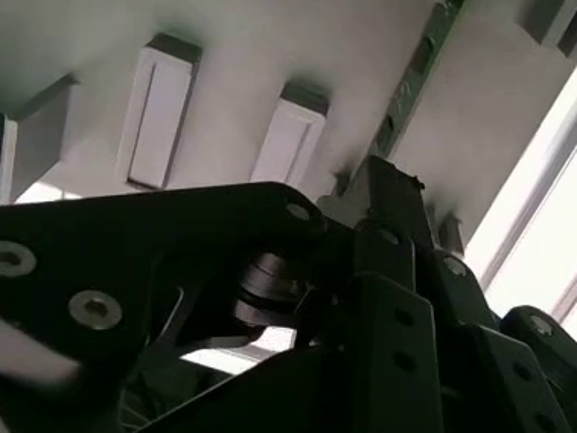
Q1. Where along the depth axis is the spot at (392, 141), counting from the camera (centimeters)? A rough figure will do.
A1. 21 centimeters

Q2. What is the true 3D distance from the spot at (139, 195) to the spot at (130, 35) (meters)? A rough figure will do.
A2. 0.13 meters

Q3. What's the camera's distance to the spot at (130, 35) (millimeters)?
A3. 212 millimeters

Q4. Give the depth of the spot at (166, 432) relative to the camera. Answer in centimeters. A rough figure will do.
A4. 7 centimeters

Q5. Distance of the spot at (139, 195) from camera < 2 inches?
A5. no

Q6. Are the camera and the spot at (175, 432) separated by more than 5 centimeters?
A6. yes

